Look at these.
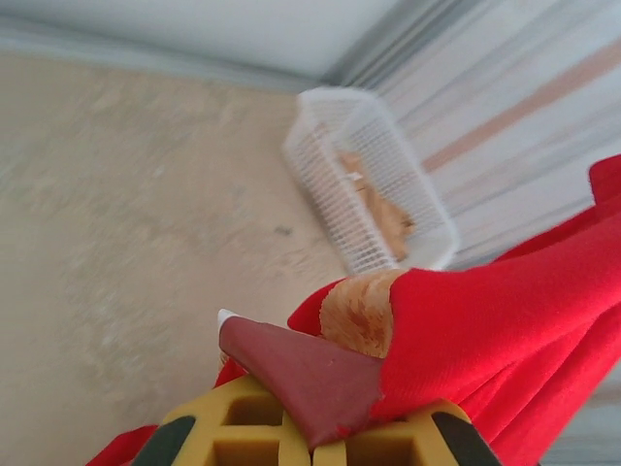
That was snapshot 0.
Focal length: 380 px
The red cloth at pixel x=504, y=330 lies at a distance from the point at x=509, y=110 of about 75.9 centimetres.
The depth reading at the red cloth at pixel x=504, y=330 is 6.8 centimetres.
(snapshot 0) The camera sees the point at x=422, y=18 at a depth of 76.2 centimetres.
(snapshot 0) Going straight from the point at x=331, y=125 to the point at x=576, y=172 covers 44.1 centimetres.
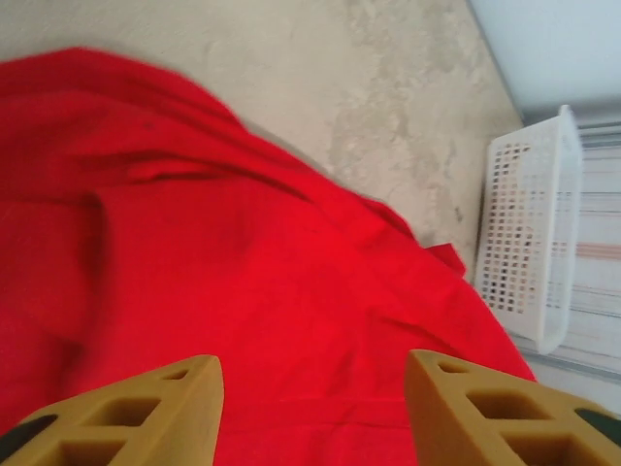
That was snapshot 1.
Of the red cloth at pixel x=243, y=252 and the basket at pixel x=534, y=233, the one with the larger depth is the basket.
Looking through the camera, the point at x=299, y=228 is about 25.9 centimetres away.
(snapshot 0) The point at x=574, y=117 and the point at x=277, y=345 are 75.6 centimetres apart.
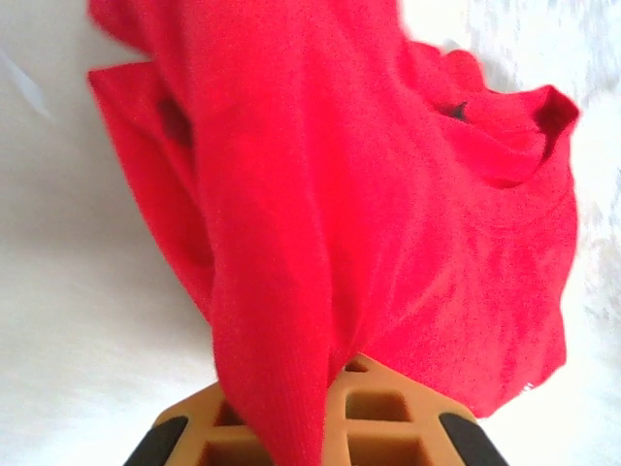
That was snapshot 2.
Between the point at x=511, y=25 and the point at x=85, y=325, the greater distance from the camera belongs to the point at x=511, y=25.
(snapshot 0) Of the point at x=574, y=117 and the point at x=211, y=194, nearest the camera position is the point at x=211, y=194.
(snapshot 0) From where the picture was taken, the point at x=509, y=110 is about 69.9 centimetres away.
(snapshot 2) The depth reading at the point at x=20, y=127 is 11.1 centimetres.
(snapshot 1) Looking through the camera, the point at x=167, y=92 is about 19.1 centimetres away.
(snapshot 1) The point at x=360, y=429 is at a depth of 31.8 centimetres.
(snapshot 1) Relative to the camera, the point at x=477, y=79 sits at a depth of 55.0 centimetres.
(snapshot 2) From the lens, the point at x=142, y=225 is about 13.1 centimetres away.
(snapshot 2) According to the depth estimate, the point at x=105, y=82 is 11.4 centimetres from the camera.
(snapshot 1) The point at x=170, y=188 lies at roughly 19.3 centimetres from the camera.
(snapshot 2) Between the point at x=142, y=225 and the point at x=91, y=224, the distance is 1.6 centimetres.
